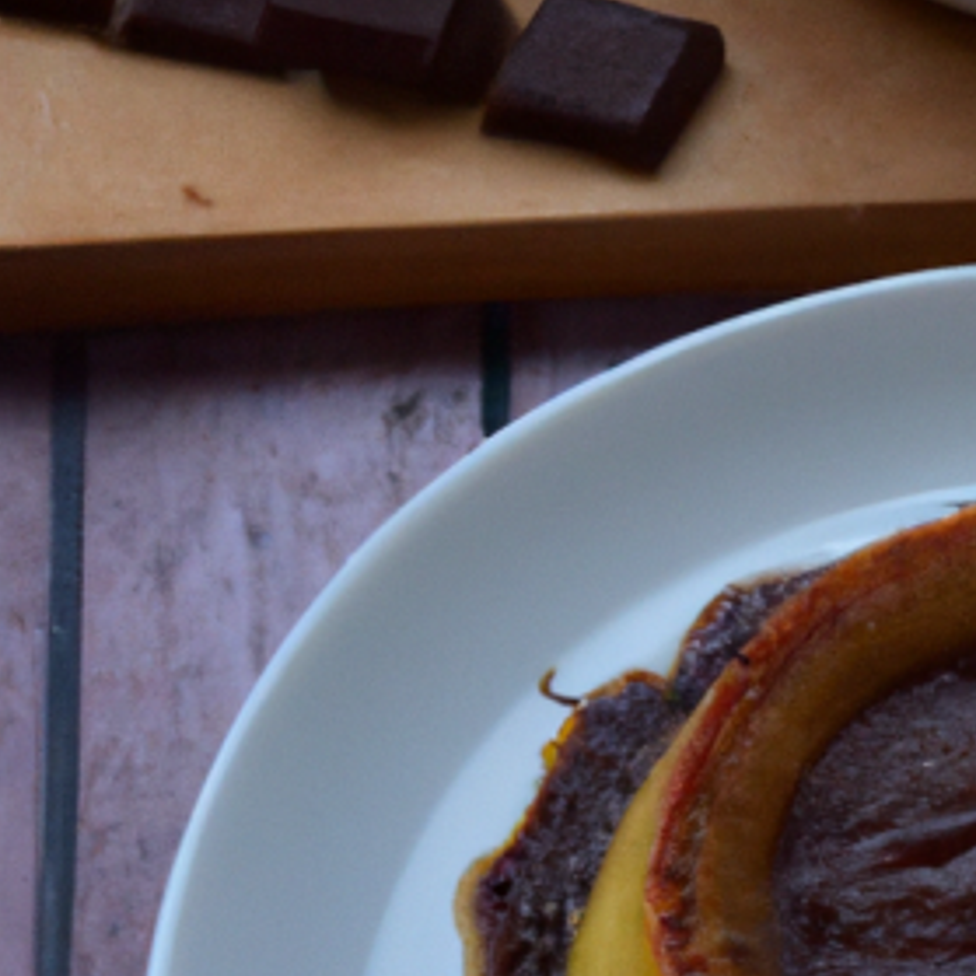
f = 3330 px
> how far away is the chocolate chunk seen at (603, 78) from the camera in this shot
~14.0 inches.
